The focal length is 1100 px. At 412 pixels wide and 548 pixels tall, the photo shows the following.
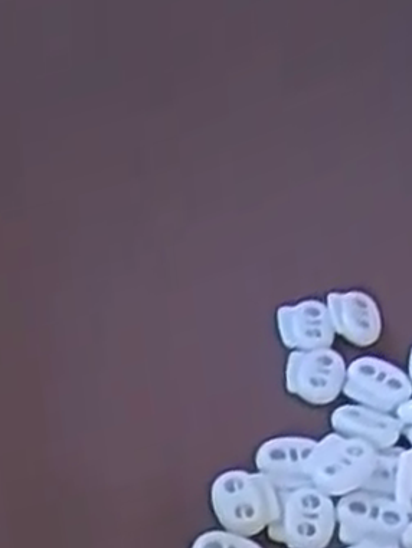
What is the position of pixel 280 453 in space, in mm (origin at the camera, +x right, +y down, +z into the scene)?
(23, 57, 344)

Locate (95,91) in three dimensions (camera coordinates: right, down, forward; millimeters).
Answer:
(-63, -103, 642)

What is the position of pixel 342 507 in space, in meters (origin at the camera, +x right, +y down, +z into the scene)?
(0.042, 0.071, 0.331)

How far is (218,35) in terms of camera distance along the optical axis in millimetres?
631

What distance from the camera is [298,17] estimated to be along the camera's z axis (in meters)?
0.640

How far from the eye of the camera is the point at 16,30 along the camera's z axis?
64.9cm

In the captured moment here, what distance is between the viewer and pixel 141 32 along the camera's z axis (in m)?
0.624

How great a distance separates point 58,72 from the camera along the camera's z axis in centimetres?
63.7

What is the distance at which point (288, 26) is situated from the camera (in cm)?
64.2

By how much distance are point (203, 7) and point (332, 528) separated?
1.217 feet

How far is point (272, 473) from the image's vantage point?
339mm

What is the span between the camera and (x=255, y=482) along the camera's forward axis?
0.335 meters

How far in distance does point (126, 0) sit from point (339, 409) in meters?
0.332

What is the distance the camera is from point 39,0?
2.084ft
